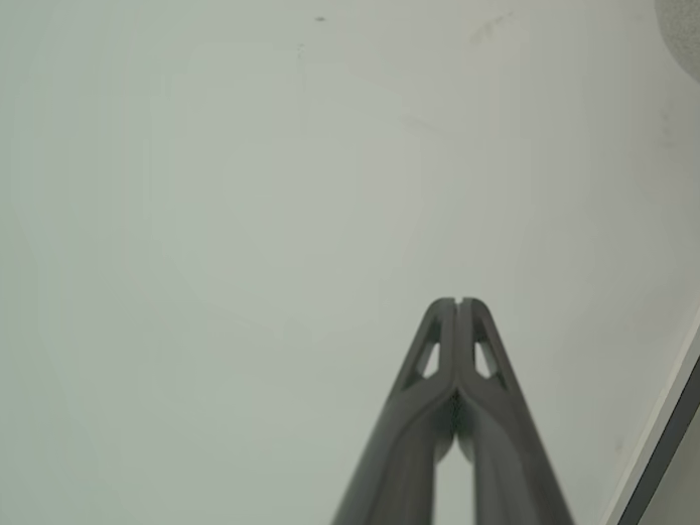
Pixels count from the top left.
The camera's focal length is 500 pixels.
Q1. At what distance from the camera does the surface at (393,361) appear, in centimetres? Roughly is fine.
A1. about 67 centimetres

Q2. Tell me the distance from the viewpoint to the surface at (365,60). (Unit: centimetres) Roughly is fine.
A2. about 51 centimetres

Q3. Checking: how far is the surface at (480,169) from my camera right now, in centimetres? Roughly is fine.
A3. about 54 centimetres

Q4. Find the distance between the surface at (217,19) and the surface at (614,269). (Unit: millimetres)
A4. about 523 millimetres

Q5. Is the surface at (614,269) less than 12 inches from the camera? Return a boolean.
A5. false

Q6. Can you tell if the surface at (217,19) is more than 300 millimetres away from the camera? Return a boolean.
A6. true

